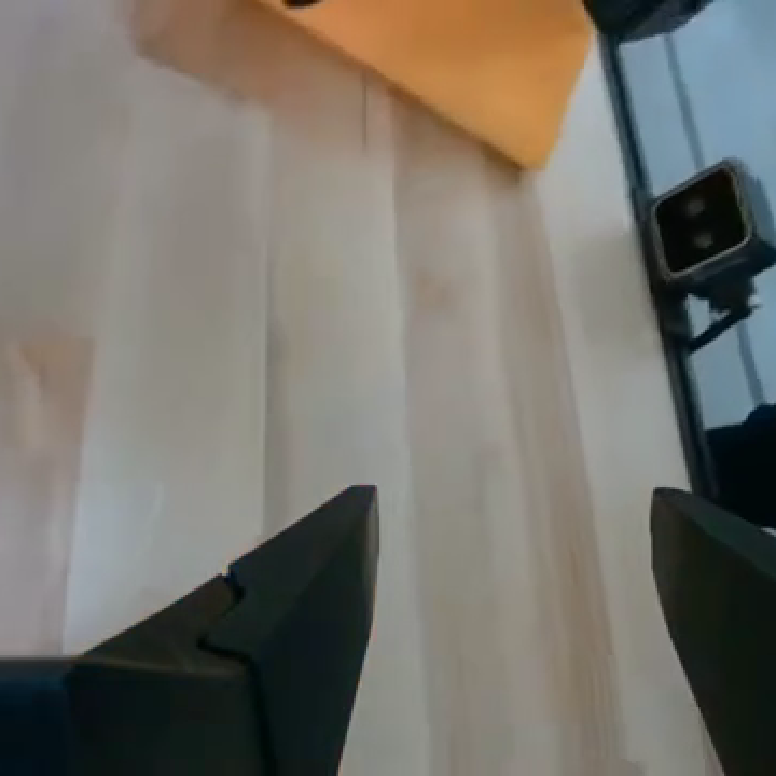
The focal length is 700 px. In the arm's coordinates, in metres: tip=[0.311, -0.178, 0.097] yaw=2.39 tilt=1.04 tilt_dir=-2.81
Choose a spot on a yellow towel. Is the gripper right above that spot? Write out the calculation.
Yellow towel: at (481, 57)
Spot straight below the gripper: (266, 614)
Gap right in the image ≈ 0.044 m
Gap up in the image ≈ 0.215 m
Image right, in the arm's axes = (cos(yaw), sin(yaw)) = (cos(2.39), sin(2.39)) = (-0.731, 0.683)
Image up, in the arm's axes = (-sin(yaw), cos(yaw)) = (-0.683, -0.731)
Move = gap right × image right + gap up × image up = 0.044 × (-0.731, 0.683) + 0.215 × (-0.683, -0.731) = (-0.179, -0.127) m
Goal = tip + move = (0.311, -0.178) + (-0.179, -0.127) = (0.132, -0.305) m
Length of the move = √((-0.179)² + (-0.127)²) = 0.219 m
Lined up (within 0.02 m)? 0.219 ≥ 0.02, so no
